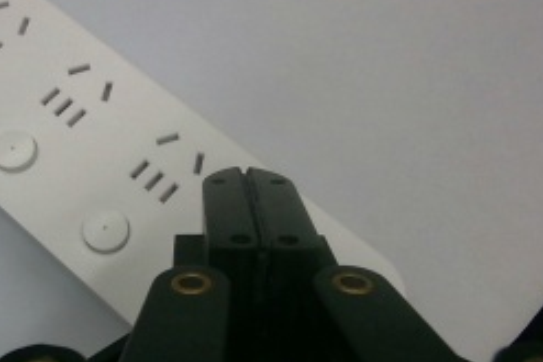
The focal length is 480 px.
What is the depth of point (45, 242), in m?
0.151
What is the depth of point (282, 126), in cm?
19.9
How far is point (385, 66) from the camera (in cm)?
20.8
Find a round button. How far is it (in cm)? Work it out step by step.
Location: (106, 227)
Edge pixels: (82, 232), (128, 232)
Apparent size = 128 - 82 = 46 px
Physical size ~ 1.5 cm
Distance from the camera = focal length * physical size / apparent size = 480 * 1.5 / 46 = 15.7 cm
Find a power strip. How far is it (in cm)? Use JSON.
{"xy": [86, 150], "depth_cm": 16.0}
